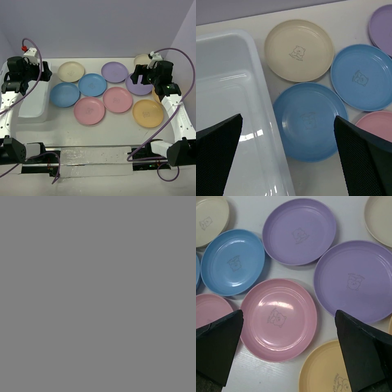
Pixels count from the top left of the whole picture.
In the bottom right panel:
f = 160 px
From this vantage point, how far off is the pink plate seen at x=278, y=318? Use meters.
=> 0.40 m
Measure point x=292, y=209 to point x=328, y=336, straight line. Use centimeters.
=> 36 cm
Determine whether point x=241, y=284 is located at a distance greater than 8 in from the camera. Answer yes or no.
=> Yes
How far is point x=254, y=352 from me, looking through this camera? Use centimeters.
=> 38 cm
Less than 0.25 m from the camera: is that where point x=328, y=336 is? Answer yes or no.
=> No
